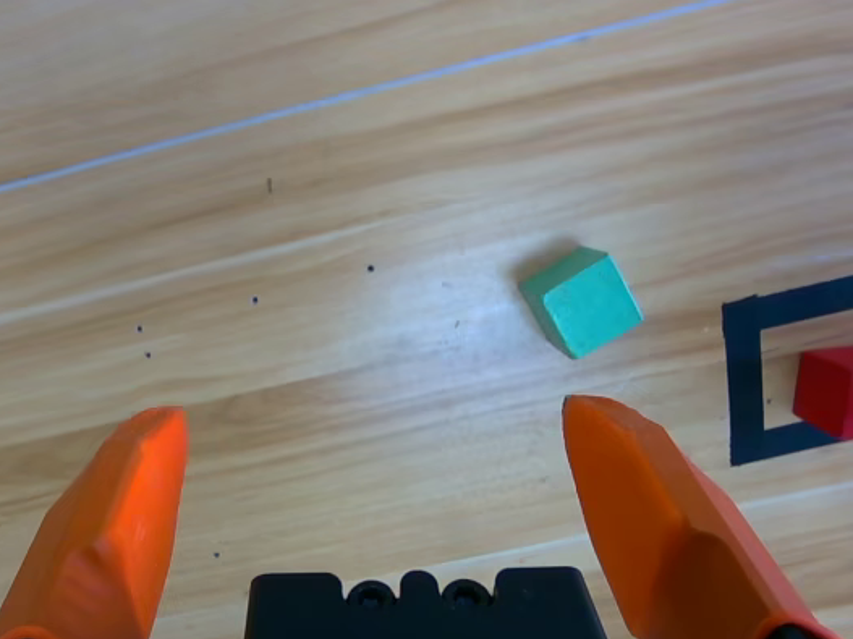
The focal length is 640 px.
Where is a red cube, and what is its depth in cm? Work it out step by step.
Position in the image: (826, 389)
Opposite edges: (824, 350), (824, 431)
Span in the image = 431 - 350 = 81 px
Real span: about 4.5 cm
Distance from the camera = focal length * real span / span in the image = 640 * 4.5 / 81 = 35.6 cm
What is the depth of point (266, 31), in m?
0.321
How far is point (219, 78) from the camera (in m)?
0.328
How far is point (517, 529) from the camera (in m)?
0.403
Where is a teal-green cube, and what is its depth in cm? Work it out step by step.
Position in the image: (581, 300)
Opposite edges: (558, 261), (606, 344)
Span in the image = sqrt((606 - 558)^2 + (344 - 261)^2) = 96 px
Real span: about 5.1 cm
Distance from the camera = focal length * real span / span in the image = 640 * 5.1 / 96 = 34.0 cm
